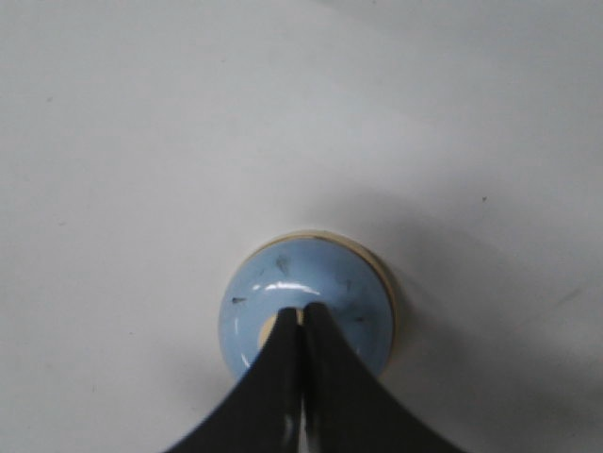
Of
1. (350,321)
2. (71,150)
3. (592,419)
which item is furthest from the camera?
(71,150)

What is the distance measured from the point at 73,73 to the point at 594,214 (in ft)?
0.677

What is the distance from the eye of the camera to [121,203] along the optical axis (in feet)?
0.620

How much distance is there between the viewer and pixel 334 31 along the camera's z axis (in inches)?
6.99

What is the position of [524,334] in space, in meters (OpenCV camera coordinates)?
(0.081, 0.043, 0.168)

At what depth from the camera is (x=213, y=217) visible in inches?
7.24

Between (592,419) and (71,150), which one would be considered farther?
(71,150)

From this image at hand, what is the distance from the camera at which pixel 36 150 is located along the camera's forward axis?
194 millimetres

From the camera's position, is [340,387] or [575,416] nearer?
[340,387]

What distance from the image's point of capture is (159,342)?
18.7cm

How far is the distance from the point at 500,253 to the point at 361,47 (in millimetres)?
92

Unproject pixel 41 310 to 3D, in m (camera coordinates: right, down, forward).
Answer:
(-0.106, 0.039, 0.193)

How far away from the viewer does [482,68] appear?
0.559ft

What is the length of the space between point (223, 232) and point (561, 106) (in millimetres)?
132

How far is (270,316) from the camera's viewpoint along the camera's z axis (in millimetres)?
139

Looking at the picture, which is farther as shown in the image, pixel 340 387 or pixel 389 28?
pixel 389 28

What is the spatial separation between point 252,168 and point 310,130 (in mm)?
27

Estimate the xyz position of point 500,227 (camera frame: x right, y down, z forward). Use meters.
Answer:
(0.073, 0.004, 0.170)

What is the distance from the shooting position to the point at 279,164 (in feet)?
0.592

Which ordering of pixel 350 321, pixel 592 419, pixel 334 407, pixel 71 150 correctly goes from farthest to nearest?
1. pixel 71 150
2. pixel 592 419
3. pixel 350 321
4. pixel 334 407

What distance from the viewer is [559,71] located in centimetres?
16.7

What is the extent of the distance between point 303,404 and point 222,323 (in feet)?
0.213

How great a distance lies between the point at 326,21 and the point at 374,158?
55mm
